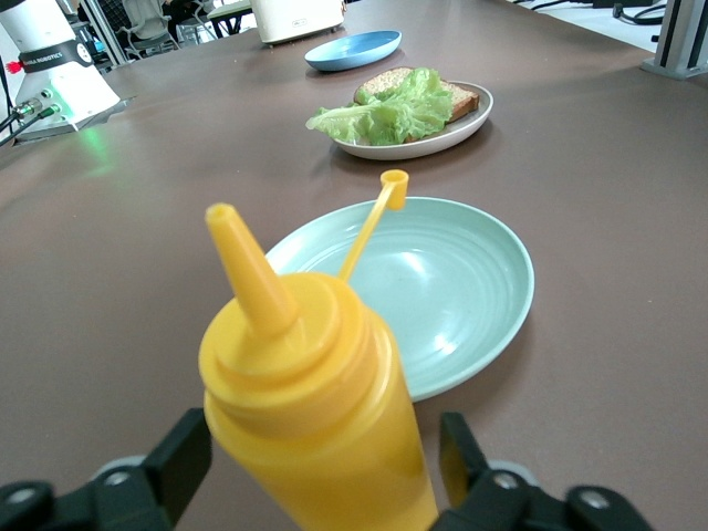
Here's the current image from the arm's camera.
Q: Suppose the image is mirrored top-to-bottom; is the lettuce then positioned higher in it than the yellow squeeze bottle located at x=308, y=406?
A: No.
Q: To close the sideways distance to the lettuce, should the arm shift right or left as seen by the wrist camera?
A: Right.
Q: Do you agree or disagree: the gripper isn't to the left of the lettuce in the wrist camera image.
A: Disagree.
